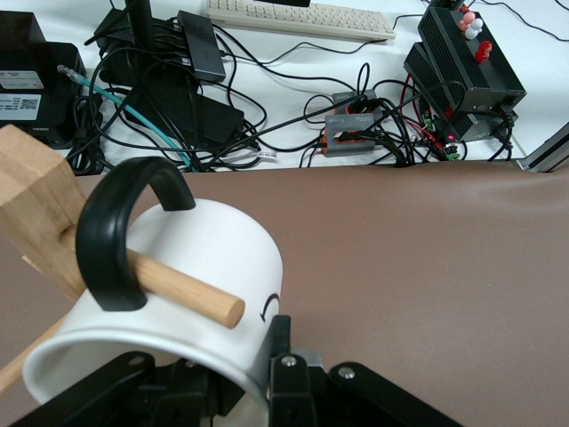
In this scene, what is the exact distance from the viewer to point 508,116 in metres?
0.646

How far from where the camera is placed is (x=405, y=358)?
1.455 feet

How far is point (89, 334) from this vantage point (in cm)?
10.6

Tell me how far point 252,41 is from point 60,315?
0.632m

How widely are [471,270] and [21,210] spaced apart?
56.6cm

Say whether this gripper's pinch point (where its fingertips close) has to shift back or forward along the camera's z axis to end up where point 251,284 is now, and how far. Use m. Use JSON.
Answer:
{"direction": "back", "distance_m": 0.024}

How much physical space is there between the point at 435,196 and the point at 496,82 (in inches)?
9.73

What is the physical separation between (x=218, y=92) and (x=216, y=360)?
2.019 ft

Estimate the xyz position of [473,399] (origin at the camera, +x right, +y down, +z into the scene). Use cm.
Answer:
(23.5, 23.1, 43.1)

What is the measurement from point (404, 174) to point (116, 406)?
588 millimetres

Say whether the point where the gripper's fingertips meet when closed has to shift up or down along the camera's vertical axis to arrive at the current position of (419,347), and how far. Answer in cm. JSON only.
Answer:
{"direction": "down", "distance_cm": 11.0}

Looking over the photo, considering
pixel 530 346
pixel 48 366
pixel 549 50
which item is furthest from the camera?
pixel 549 50

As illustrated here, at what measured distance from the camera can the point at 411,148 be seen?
0.636 m

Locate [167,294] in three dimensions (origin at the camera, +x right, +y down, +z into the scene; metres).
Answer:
(-0.040, 0.026, 0.114)

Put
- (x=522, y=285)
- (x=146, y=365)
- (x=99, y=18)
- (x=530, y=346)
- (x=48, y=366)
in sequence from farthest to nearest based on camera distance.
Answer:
(x=99, y=18) > (x=522, y=285) > (x=530, y=346) > (x=48, y=366) > (x=146, y=365)

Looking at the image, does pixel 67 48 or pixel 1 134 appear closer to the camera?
pixel 1 134

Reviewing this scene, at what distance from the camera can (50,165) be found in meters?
0.116

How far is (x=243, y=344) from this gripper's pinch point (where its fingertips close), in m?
0.049

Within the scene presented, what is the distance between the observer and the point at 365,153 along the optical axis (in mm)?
629

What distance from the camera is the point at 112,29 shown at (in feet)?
2.024

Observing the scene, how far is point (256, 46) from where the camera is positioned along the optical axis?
734 mm

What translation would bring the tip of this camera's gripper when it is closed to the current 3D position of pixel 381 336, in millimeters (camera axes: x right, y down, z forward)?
(135, 95, 288)

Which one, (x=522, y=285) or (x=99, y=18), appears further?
(x=99, y=18)

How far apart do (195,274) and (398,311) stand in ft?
1.348

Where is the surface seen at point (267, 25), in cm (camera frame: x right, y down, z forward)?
(-4.4, -42.3, 75.6)

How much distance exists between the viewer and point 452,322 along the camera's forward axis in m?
0.481

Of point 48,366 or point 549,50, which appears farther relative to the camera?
point 549,50
